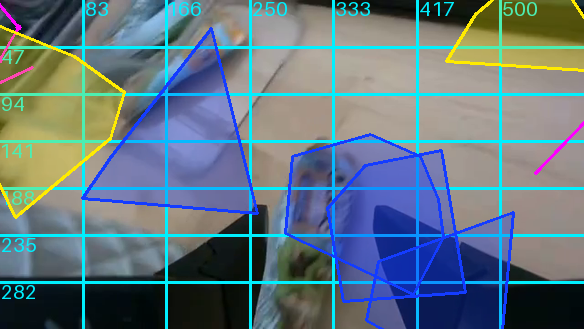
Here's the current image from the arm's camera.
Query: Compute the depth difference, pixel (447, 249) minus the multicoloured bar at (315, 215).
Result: -0.069 metres
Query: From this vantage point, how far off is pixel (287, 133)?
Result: 0.188 metres
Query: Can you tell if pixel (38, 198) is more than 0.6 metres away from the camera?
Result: no
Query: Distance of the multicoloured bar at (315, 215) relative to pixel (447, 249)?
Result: 0.074 metres
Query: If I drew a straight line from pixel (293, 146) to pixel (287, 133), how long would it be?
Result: 0.011 metres
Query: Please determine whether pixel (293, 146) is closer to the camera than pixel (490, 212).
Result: no
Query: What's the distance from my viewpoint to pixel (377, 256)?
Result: 0.137 metres
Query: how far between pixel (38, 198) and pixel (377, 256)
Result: 0.331 metres
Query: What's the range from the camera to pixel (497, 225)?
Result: 0.121 metres
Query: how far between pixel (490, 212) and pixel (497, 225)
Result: 0.006 metres
